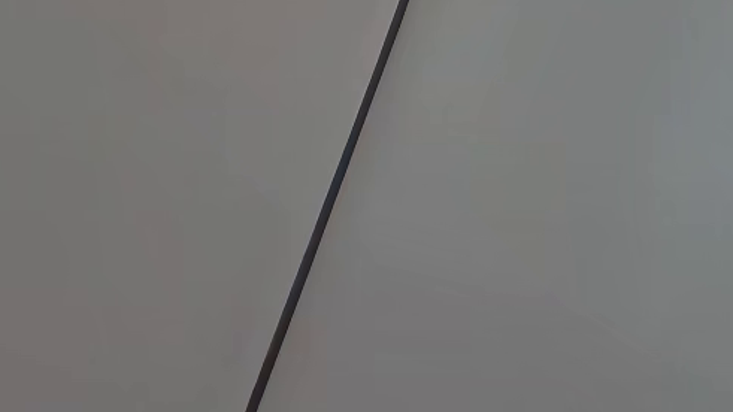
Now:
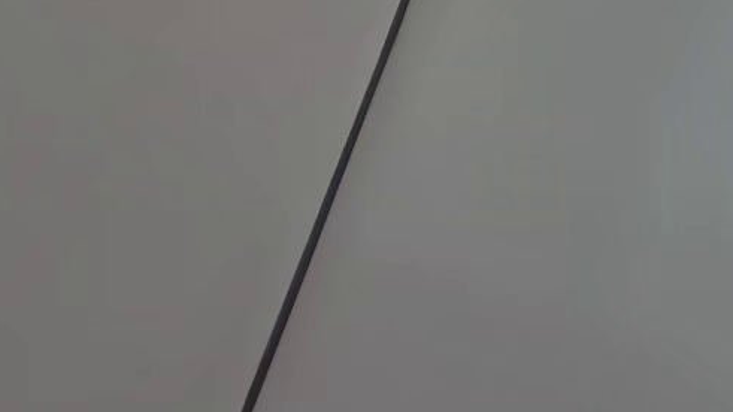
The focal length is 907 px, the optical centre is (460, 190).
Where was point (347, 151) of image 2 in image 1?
[348, 148]
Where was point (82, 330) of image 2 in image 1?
[87, 330]
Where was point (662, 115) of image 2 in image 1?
[663, 110]
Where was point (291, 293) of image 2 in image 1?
[295, 291]
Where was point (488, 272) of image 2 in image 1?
[492, 268]
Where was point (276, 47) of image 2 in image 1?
[277, 44]
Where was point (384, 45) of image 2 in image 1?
[385, 42]
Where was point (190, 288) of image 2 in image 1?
[194, 287]
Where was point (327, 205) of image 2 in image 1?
[330, 202]
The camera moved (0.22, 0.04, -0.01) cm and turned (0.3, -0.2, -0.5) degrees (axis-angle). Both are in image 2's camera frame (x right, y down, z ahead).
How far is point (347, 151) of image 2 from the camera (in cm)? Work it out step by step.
In image 1: (348, 148)
Lens distortion: small
Without the rotation = (348, 148) rotated by (-0.3, 0.2, 0.5) degrees = (352, 152)
Disparity in x = 352 - 347 = 5 px, too small to triangulate
Depth ≈ 39.6 cm
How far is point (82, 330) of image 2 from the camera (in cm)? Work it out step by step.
In image 1: (87, 330)
Lens distortion: small
Without the rotation = (87, 330) rotated by (-0.3, 0.2, 0.5) degrees = (89, 331)
Disparity in x = 89 - 82 = 7 px, too small to triangulate
Depth ≈ 31.6 cm
